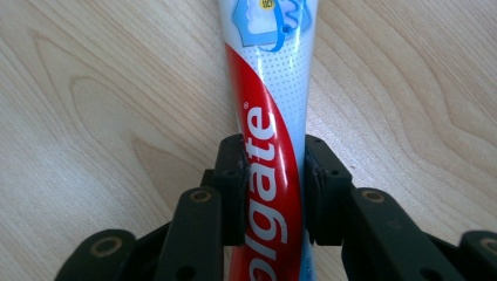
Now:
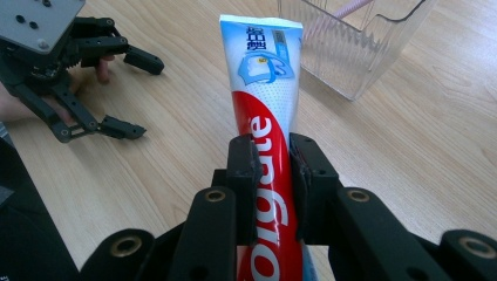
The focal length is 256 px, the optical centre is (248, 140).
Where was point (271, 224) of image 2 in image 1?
moved
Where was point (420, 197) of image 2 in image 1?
[463, 29]
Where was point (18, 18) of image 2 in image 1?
moved
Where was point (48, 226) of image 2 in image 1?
out of view
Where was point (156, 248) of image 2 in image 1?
on the gripper
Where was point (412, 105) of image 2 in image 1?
out of view
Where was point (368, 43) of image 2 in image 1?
out of view
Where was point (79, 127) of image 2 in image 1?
out of view
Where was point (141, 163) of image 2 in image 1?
out of view
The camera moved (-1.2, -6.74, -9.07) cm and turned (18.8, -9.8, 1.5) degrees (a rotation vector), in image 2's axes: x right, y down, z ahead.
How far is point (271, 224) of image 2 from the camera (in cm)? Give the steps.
Same point in image 1: it moved, so can't triangulate
Depth by eye: about 8.0 cm
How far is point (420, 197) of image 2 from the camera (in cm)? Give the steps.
Same point in image 1: (463, 29)
Lens distortion: small
With the camera's turn undone = (463, 29) rotated by (-18.8, 9.8, -1.5) degrees = (522, 103)
Parallax in x = 522 - 420 = 102 px
Pixels from centre = 522 - 248 = 274 px
Depth = (focal length * move right - pixels from centre * move ahead) / parallax = (256 * (-1.2) - 274 * (-9.07)) / 102 = (-307.2 - (-2485.18)) / 102 = 2177.98 / 102 = 21.4 cm
